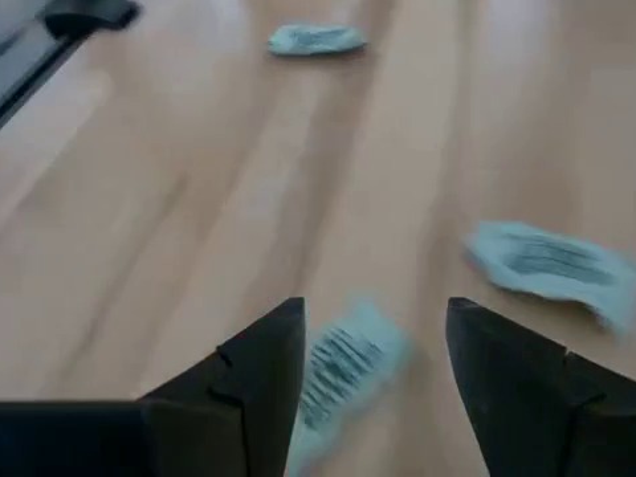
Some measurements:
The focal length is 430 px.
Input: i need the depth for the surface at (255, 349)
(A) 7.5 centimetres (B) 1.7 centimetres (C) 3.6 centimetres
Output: (A)
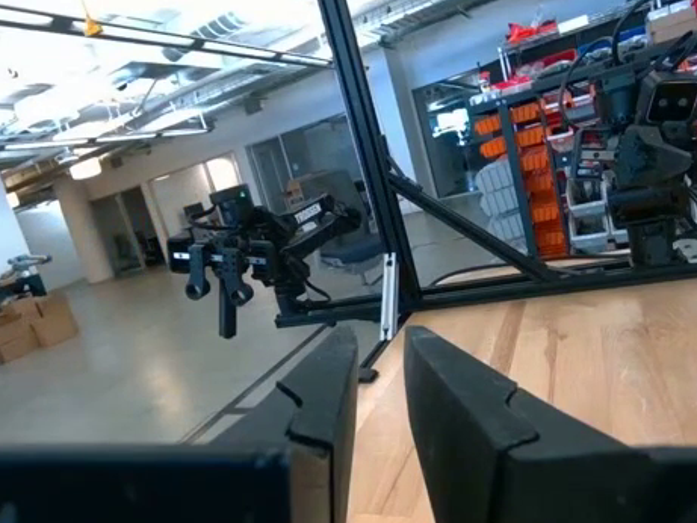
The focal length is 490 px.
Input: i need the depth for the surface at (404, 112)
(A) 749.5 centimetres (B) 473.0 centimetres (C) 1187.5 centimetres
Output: (B)
